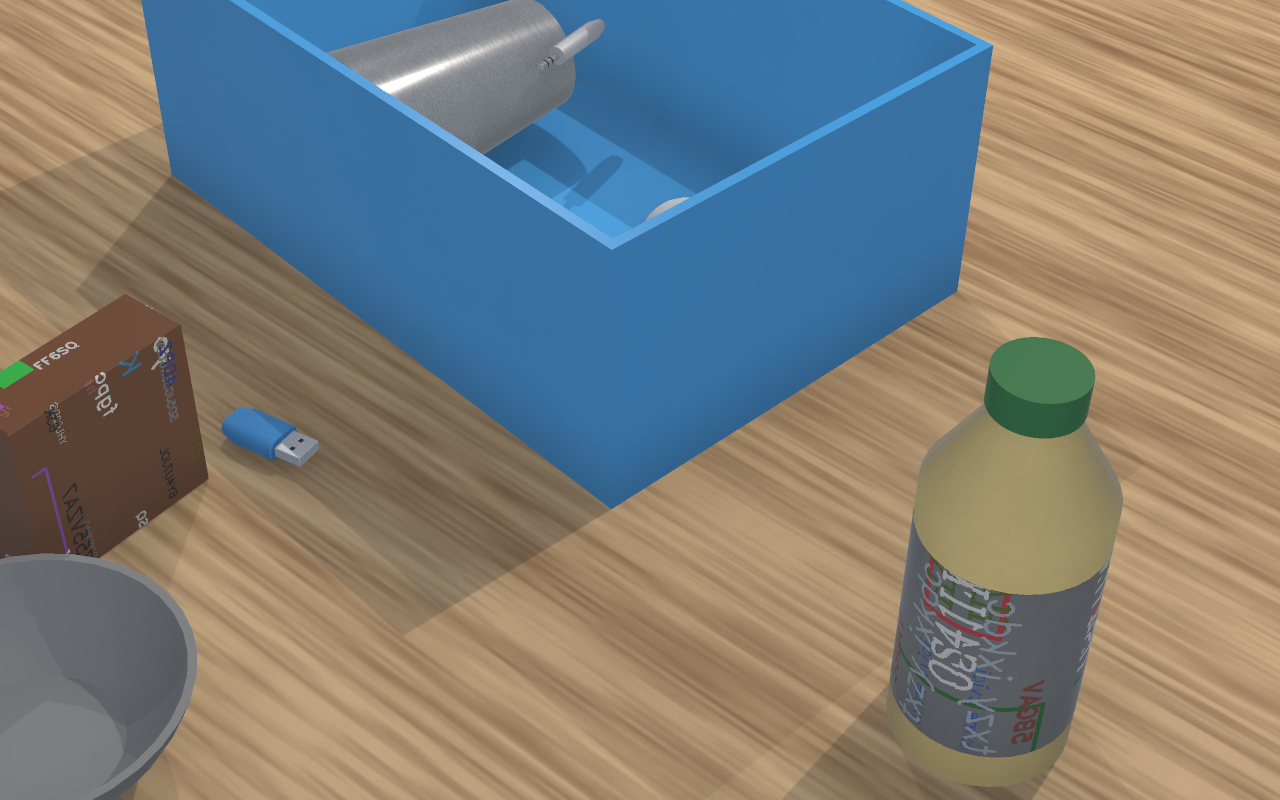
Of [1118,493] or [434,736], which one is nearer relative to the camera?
[1118,493]

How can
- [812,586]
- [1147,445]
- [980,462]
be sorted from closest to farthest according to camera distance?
[980,462]
[812,586]
[1147,445]

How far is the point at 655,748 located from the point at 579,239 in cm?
17.3

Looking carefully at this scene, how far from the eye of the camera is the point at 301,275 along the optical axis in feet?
2.747

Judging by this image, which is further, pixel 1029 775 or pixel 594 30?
pixel 594 30

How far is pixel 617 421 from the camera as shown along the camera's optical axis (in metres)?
0.704

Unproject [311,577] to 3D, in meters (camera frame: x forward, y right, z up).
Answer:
(0.701, -0.118, -0.064)

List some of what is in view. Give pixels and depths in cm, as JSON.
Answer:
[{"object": "plug", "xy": [268, 436], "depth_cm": 74.4}]

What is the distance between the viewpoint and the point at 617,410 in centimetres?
70.0

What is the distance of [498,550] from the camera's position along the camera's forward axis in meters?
0.712

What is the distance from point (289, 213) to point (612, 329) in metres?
0.209

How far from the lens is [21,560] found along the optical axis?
0.656m

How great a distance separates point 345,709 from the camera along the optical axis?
2.148 ft

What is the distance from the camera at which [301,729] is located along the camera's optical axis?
25.51 inches

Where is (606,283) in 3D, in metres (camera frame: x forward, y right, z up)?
(0.663, -0.011, 0.040)

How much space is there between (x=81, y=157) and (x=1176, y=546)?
521mm

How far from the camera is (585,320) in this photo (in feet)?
2.243

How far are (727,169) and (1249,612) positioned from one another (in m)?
0.325
